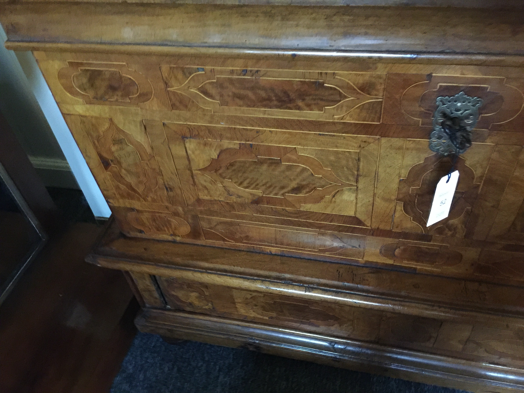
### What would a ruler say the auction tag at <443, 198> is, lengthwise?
8.2 cm end to end.

